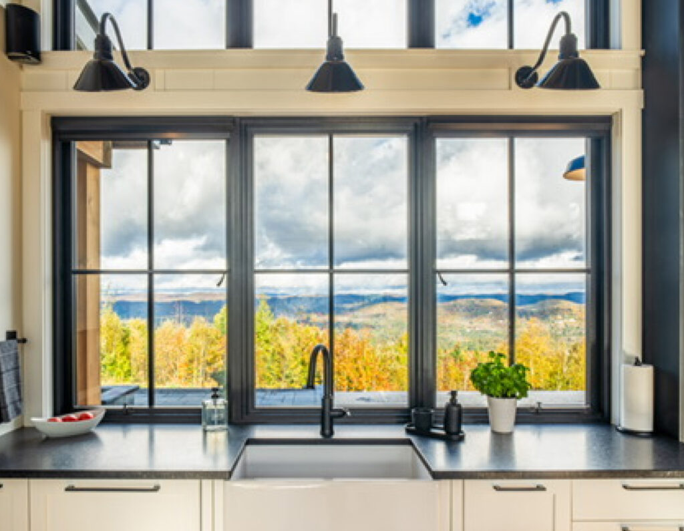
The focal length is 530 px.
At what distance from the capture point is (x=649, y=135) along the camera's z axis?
227 cm

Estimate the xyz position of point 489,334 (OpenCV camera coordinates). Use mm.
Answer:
(673, 313, 2418)

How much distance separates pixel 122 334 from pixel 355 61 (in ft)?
5.26

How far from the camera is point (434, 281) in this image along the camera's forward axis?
2.39m

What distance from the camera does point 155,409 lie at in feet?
7.86

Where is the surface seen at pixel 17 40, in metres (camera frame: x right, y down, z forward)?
(-1.35, -0.94, 2.21)

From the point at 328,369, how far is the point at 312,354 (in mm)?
125

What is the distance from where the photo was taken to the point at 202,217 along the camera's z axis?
243cm

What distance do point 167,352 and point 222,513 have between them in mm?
867

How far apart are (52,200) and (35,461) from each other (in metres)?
1.14

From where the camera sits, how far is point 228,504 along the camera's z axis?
176 cm

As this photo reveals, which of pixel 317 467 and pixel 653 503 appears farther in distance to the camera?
pixel 317 467

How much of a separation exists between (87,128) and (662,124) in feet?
8.05

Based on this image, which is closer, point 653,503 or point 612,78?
point 653,503

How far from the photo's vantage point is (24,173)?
2.31 m

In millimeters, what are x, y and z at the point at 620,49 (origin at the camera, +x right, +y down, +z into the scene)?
(1218, -942, 2320)

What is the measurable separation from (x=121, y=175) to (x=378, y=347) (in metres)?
1.41

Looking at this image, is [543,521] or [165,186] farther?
[165,186]

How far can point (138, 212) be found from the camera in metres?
2.42

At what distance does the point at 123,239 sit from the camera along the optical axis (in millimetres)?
2426

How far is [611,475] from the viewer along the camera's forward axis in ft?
5.73
